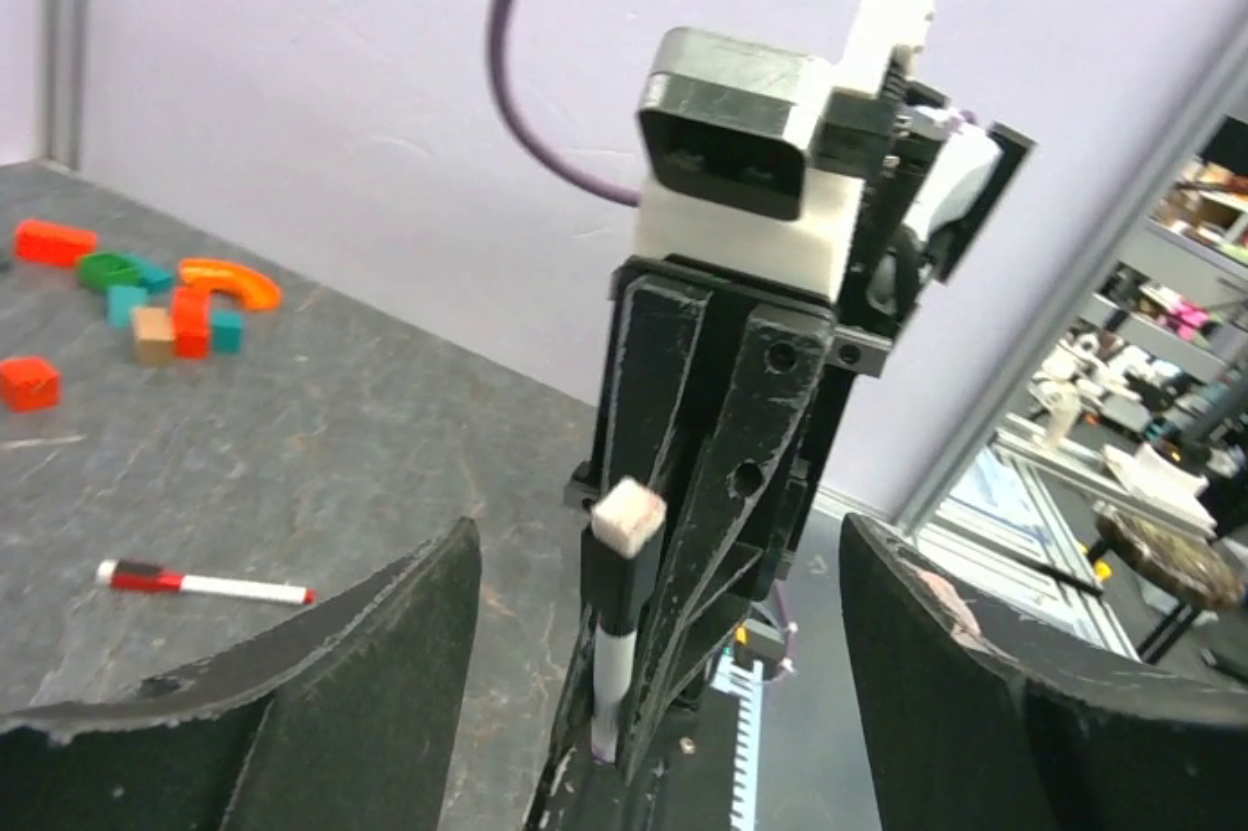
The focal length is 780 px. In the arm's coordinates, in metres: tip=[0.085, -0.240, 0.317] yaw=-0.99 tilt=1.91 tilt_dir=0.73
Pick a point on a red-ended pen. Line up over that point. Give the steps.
Red-ended pen: pixel (139, 576)
Going straight down, the gripper lands at: (648, 552)
Error right in the image ≈ -0.204 m
Error up in the image ≈ 0.220 m (measured in the arm's xy plane; from this camera angle, the point appears below the landing spot)
Image right, in the arm's axes = (cos(yaw), sin(yaw)) = (cos(-0.99), sin(-0.99)) = (0.549, -0.836)
Image up, in the arm's axes = (-sin(yaw), cos(yaw)) = (0.836, 0.549)
Move = error right × image right + error up × image up = -0.204 × (0.549, -0.836) + 0.220 × (0.836, 0.549) = (0.072, 0.291) m
Goal = tip + move = (0.085, -0.240) + (0.072, 0.291) = (0.157, 0.051) m
Distance to move = √(0.072² + 0.291²) = 0.300 m
Lined up already (within 0.02 m)? 0.300 ≥ 0.02, so no
